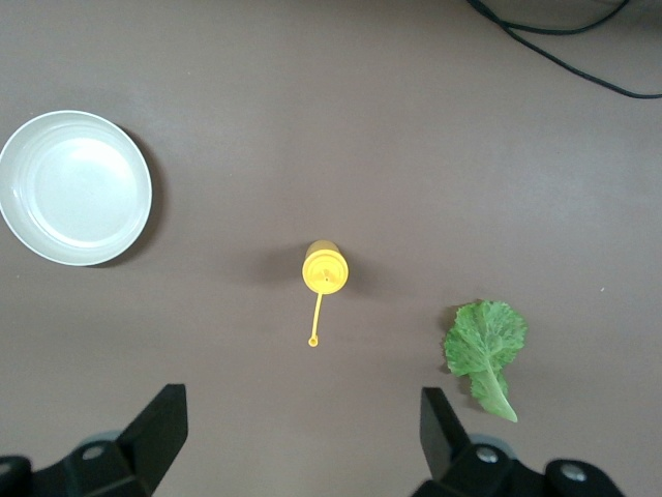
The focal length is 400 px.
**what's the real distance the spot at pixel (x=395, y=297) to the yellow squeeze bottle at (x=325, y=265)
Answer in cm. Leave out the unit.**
19.5

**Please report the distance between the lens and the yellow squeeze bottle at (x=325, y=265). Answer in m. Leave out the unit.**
0.408

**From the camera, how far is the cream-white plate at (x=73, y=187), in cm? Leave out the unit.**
53.4

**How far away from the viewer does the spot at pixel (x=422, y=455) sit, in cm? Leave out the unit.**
59.9

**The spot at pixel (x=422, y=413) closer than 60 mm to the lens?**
No

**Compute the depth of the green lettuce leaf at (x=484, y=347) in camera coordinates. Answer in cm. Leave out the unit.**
55.7

